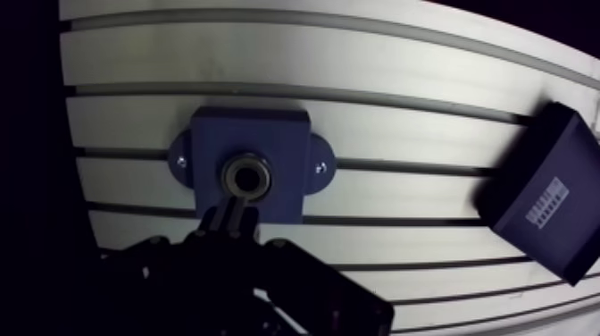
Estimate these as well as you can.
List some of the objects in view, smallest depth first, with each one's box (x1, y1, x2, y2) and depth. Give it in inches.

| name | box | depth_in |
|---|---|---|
| blue square block | [190, 107, 311, 223] | 8.4 |
| dark blue box | [476, 103, 600, 285] | 10.5 |

